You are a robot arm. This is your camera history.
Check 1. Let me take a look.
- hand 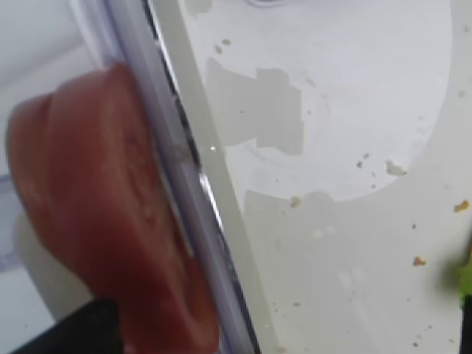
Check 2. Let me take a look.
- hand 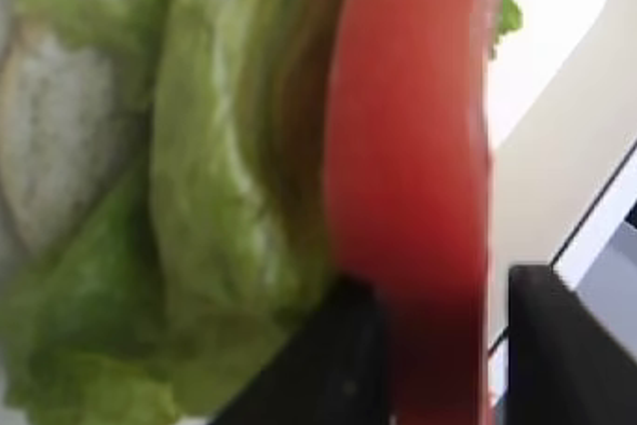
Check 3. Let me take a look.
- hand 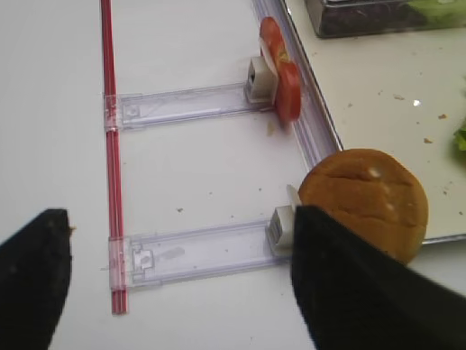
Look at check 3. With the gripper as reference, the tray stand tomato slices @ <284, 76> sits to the right.
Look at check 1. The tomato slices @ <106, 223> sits 2.0 inches from the gripper's fingertips.
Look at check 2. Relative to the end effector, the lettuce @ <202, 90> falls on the left.
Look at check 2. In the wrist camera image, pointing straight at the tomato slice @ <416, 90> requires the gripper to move up.
